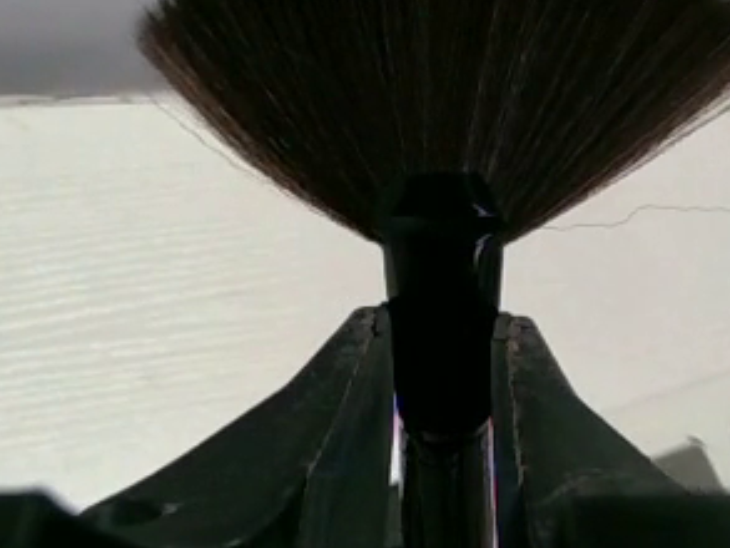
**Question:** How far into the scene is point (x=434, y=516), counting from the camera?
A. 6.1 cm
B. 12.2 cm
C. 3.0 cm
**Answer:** B. 12.2 cm

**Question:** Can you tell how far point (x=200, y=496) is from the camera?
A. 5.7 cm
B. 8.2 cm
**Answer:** B. 8.2 cm

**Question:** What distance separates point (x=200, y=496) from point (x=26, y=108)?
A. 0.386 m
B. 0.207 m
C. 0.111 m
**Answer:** A. 0.386 m

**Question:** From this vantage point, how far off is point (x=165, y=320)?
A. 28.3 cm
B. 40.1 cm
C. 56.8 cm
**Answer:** B. 40.1 cm

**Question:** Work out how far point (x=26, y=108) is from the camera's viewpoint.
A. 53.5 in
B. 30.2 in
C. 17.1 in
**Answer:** C. 17.1 in

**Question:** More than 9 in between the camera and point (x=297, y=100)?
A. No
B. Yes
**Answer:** A. No

